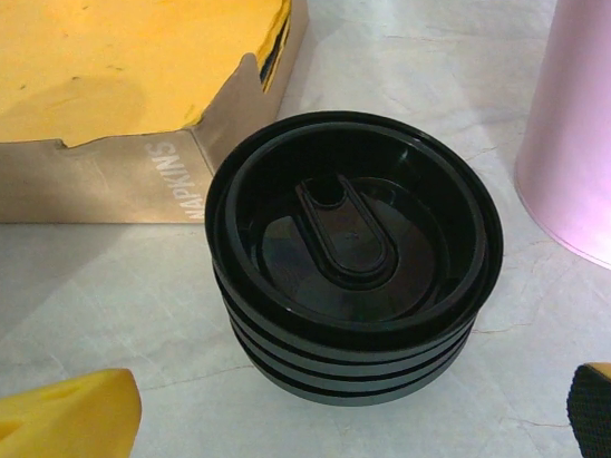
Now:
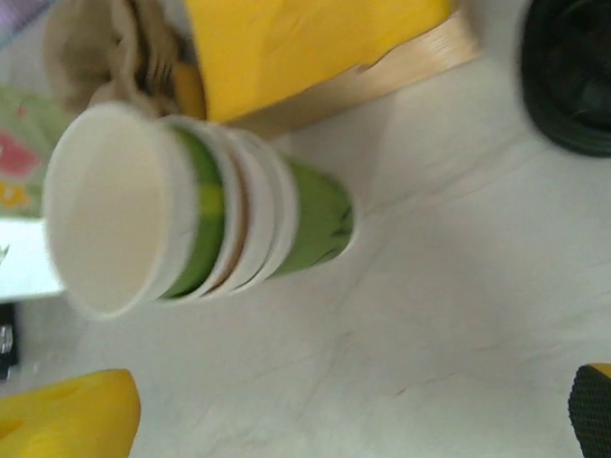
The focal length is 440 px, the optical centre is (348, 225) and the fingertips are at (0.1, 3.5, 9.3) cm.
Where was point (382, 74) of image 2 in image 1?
[97, 176]
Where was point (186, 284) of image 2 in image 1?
out of view
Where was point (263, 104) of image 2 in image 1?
out of view
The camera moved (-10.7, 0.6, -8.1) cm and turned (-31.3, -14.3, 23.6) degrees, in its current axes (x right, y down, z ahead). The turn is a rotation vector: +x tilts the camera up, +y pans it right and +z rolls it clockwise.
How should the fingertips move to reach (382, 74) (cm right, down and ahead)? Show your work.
Same point in image 1: (97, 176)
Lens distortion: small
Corrected for the turn = (97, 176) rotated by (31.3, 14.3, -23.6) degrees = (150, 17)
Shift in x = 150 − 382 = -232 px
Pixels from centre = 150 − 348 = -198 px
Depth = (focal length × move right − pixels from centre × move ahead) / shift = (440 × (-10.7) − (-198) × (-8.1)) / (-232) = (-4708 − 1603.8) / (-232) = -6311.8 / (-232) = 27.2 cm
Right of the camera = (x − centre x) × depth / focal length = (382 − 348) × 27.2 / 440 = 2.1 cm
Down from the camera = (y − centre y) × depth / focal length = (74 − 225) × 27.2 / 440 = -9.3 cm
Offset = (right, down, depth) − fingertips = (2.1, -9.3, 27.2) − (0.1, 3.5, 9.3) = (2.0, -12.8, 17.9) cm
Would closing now pinch that exact spot? no
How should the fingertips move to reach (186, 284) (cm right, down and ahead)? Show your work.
Same point in image 1: out of view, so can't triangulate
Estimated depth ≈ 18.8 cm
Right of the camera = (x − centre x) × depth / focal length = (186 − 348) × 18.8 / 440 = -6.9 cm
Down from the camera = (y − centre y) × depth / focal length = (284 − 225) × 18.8 / 440 = 2.5 cm
Offset = (right, down, depth) − fingertips = (-6.9, 2.5, 18.8) − (0.1, 3.5, 9.3) = (-7.0, -1.0, 9.5) cm
Would closing now pinch that exact spot? no
